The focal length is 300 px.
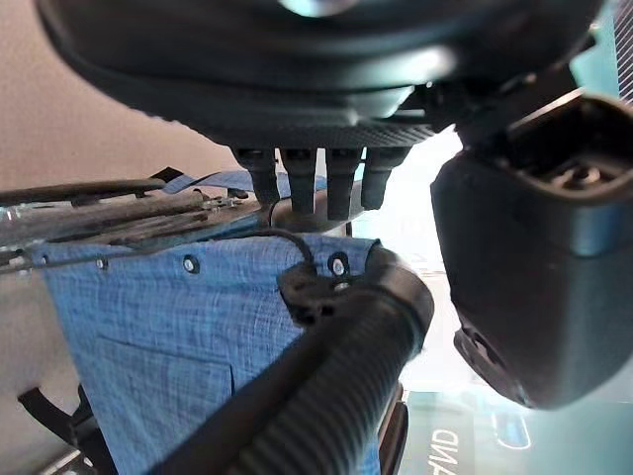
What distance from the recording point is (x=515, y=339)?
0.066 metres

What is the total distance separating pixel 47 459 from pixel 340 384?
0.891 m

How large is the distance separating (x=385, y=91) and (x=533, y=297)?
47 millimetres

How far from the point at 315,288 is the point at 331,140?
2.71 inches

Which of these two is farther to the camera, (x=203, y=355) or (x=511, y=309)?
(x=203, y=355)

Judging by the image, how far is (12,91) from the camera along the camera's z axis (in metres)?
0.568

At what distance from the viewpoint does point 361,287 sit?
95 mm

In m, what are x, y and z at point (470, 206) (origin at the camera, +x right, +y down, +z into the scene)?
(0.028, -0.008, 0.060)

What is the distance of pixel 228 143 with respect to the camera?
0.085m

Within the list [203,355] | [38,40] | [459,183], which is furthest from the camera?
[38,40]

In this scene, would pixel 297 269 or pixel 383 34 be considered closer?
pixel 383 34

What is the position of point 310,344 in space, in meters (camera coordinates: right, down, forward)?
(-0.005, 0.024, 0.071)

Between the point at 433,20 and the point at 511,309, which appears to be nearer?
the point at 433,20

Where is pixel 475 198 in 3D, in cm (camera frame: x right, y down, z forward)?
(2.8, -0.9, 5.9)

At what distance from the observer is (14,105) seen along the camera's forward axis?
57.1 centimetres

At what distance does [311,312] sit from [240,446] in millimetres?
69

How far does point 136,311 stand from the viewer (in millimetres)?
252

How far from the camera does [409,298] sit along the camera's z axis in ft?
0.297

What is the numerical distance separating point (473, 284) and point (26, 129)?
87.0cm

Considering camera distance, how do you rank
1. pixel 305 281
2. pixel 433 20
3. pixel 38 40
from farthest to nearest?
pixel 38 40 > pixel 305 281 > pixel 433 20

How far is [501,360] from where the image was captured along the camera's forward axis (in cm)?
7.3

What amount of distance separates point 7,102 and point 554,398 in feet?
2.927

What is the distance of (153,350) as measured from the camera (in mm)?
254
